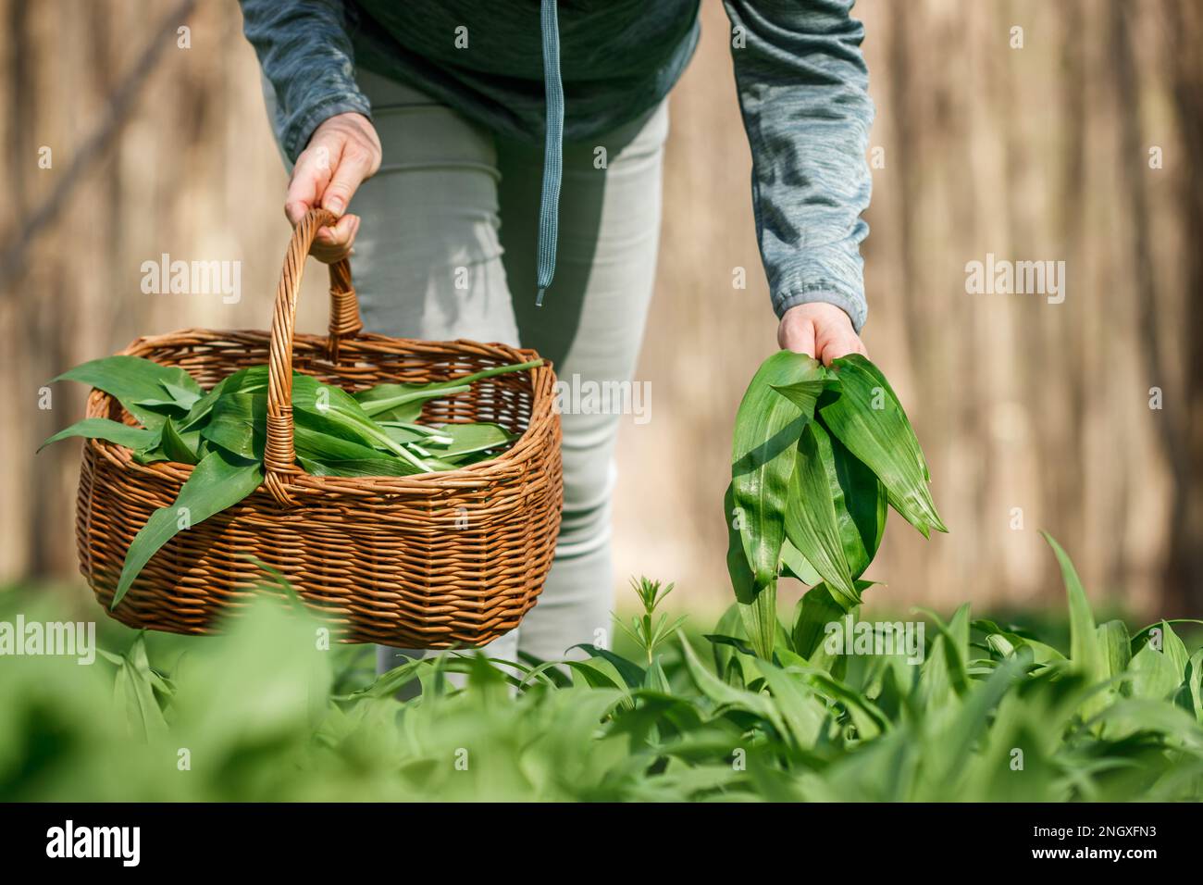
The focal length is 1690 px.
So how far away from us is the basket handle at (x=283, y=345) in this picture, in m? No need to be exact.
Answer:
Maybe 1.37 meters.
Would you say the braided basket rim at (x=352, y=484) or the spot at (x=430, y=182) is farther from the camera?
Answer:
My answer is the spot at (x=430, y=182).
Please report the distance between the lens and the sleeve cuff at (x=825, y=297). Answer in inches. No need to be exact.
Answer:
59 inches, roughly.
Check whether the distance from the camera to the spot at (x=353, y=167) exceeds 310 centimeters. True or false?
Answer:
False
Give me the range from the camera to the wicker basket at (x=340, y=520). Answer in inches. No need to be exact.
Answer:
Roughly 53 inches.
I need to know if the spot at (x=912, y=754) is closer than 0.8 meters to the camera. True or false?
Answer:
False
